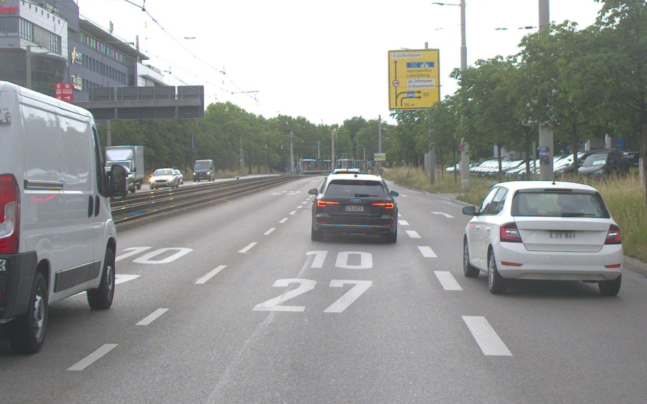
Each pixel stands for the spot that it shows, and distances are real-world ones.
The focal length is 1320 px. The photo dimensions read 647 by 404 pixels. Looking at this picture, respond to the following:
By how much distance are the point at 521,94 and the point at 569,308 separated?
3100 centimetres

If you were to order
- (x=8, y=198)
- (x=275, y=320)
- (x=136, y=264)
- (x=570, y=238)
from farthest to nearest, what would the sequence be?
(x=136, y=264)
(x=570, y=238)
(x=275, y=320)
(x=8, y=198)

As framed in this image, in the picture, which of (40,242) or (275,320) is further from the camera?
(275,320)

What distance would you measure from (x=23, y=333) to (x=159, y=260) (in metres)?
11.5

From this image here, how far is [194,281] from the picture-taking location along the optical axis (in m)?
18.0

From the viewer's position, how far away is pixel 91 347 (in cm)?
1145

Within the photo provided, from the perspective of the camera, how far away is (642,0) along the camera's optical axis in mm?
28121

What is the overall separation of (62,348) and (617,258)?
23.9 ft

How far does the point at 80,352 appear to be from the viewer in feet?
36.7

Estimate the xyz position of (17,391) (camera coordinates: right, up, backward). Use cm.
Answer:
(-217, -133, -931)

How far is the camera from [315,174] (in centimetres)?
2619

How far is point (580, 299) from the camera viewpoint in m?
16.1

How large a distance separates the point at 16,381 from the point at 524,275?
7.97 meters

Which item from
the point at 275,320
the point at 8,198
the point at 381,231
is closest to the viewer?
the point at 8,198

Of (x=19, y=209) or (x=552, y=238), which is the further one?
(x=552, y=238)

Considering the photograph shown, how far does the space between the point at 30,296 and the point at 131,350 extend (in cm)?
141

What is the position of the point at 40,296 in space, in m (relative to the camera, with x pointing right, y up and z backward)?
(-2.27, -0.75, -10.57)

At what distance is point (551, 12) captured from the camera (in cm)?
4368

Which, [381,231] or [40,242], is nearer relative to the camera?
[40,242]

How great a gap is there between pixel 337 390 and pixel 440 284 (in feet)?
29.0

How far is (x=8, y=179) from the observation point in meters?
9.38

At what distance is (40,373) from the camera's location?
992 cm

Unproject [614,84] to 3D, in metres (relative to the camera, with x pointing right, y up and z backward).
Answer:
(6.58, 2.63, -29.88)
